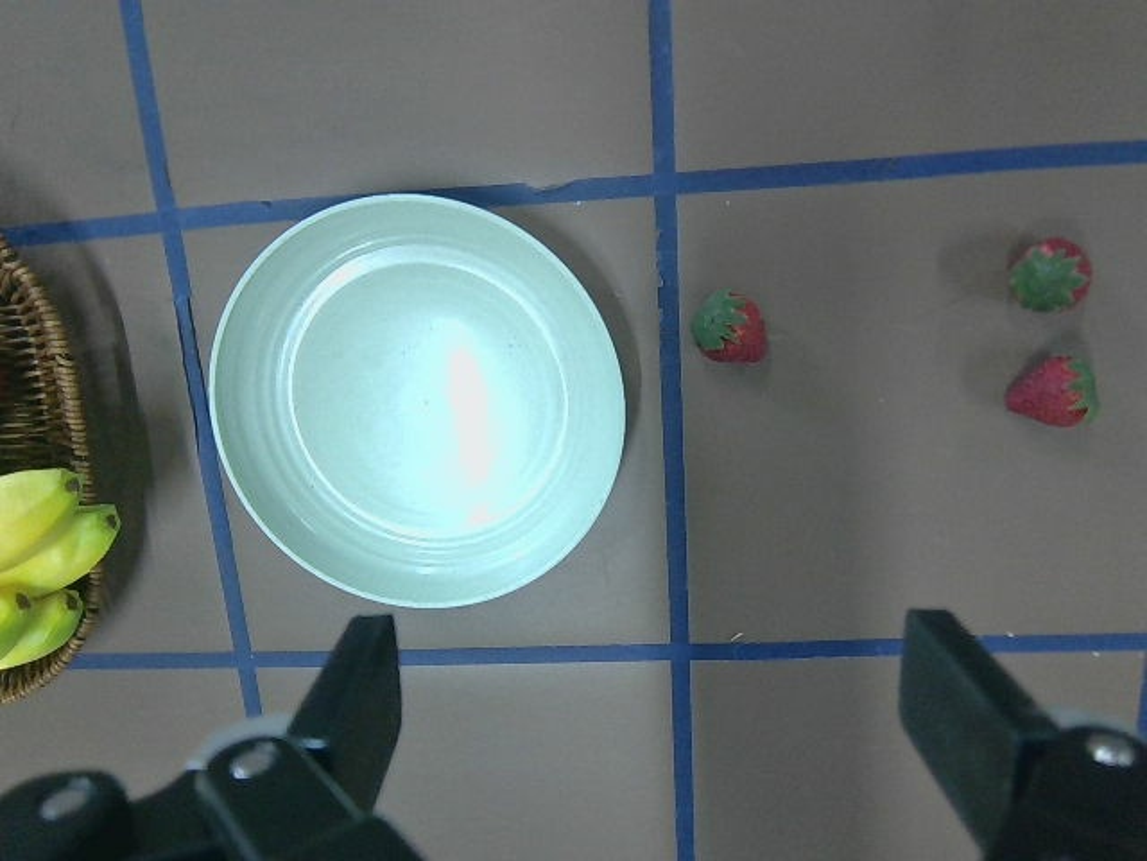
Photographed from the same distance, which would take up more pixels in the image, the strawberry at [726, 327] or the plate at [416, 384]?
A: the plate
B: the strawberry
A
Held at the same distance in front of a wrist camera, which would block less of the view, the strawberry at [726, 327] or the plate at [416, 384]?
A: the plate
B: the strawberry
B
